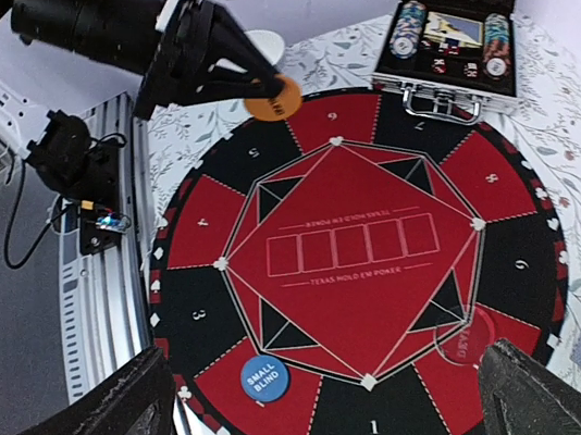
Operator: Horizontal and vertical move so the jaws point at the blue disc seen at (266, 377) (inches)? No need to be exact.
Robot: 2 left / 9 down
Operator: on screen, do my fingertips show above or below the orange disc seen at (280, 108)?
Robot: below
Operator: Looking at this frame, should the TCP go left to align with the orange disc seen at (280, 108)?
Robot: yes
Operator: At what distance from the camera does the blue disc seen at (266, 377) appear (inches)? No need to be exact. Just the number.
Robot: 13
